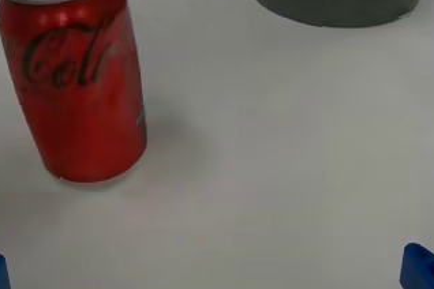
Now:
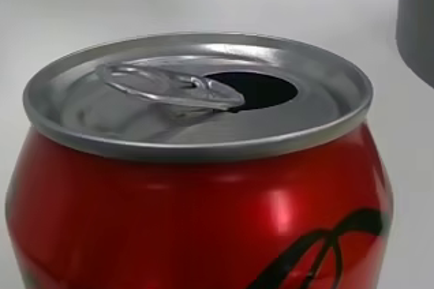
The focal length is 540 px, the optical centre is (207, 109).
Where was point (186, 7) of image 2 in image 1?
out of view
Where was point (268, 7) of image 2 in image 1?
out of view
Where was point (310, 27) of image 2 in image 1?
out of view
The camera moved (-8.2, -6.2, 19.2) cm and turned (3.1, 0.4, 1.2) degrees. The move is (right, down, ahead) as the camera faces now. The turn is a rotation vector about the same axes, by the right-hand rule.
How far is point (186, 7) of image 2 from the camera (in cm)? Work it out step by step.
Match in image 1: out of view, so can't triangulate
Depth by eye ~ 40.6 cm
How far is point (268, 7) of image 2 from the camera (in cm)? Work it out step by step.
Match in image 1: out of view, so can't triangulate
Depth by eye ~ 40.1 cm
